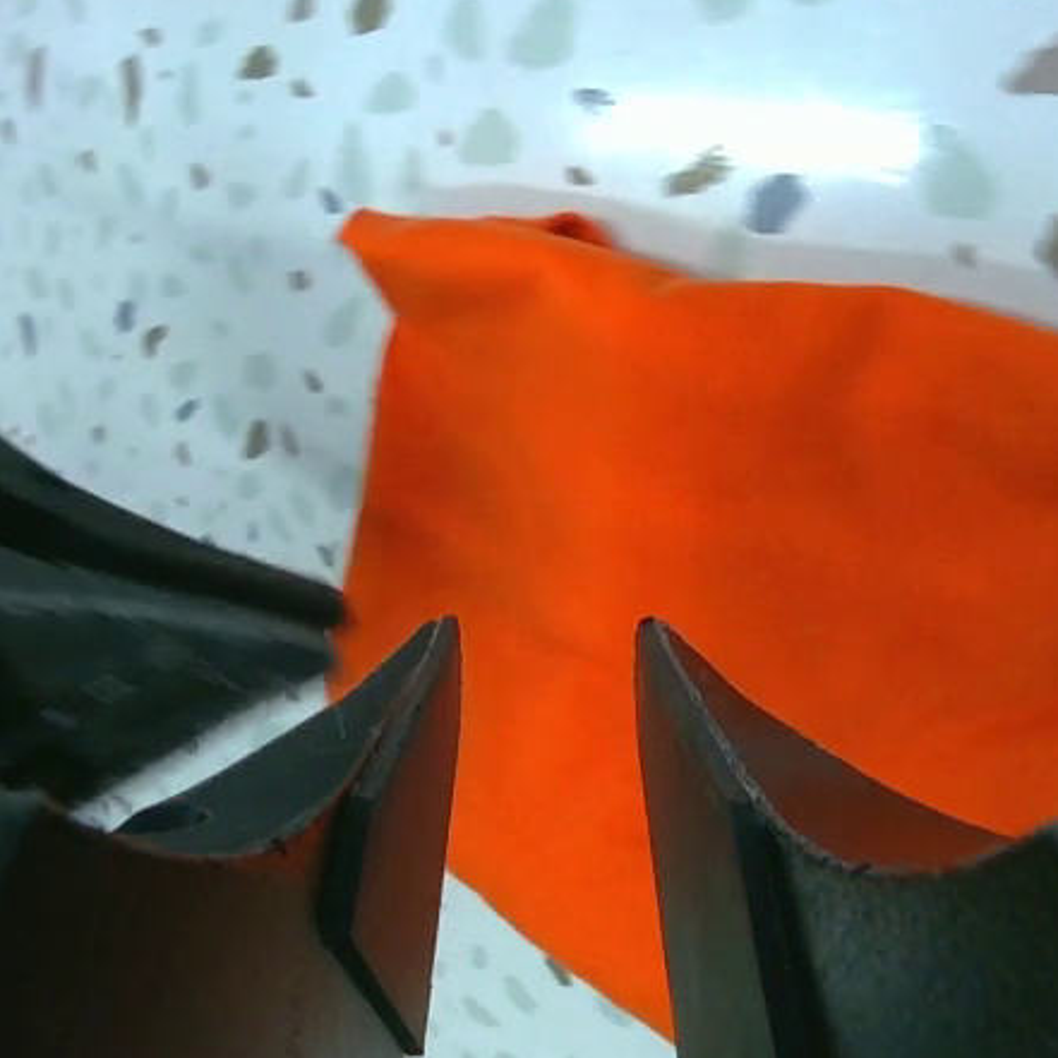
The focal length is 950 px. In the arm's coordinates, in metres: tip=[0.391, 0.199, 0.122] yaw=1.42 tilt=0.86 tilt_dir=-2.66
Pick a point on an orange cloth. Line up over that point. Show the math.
Orange cloth: pixel (948, 526)
Going straight down, the gripper lands at: (763, 531)
Error right in the picture ~ 0.041 m
Error up in the picture ~ 0.005 m
Picture right, in the arm's axes = (cos(yaw), sin(yaw)) = (cos(1.42), sin(1.42)) = (0.150, 0.989)
Picture up, in the arm's axes = (-sin(yaw), cos(yaw)) = (-0.989, 0.150)
Move = error right * picture right + error up * picture up = 0.041 * (0.150, 0.989) + 0.005 * (-0.989, 0.150) = (0.001, 0.041) m
Target = tip + move = (0.391, 0.199) + (0.001, 0.041) = (0.392, 0.240) m
Length of the move = sqrt(0.001**2 + 0.041**2) = 0.041 m
Lined up already (within 0.02 m)? 0.041 >= 0.02, so no
